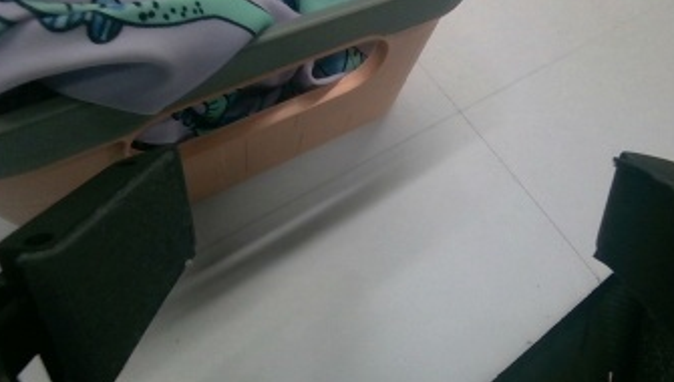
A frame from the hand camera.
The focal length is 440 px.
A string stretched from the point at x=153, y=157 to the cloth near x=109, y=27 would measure 2.5cm.
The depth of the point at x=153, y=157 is 8.2cm.
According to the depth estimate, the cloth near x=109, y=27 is 8.2cm from the camera.
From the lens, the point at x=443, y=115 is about 21.8cm away.
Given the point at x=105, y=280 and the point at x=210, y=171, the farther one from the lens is the point at x=210, y=171.
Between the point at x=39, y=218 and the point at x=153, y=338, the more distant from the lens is the point at x=153, y=338.
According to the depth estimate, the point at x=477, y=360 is 16.6cm from the camera.
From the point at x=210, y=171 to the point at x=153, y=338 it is 6.2cm.
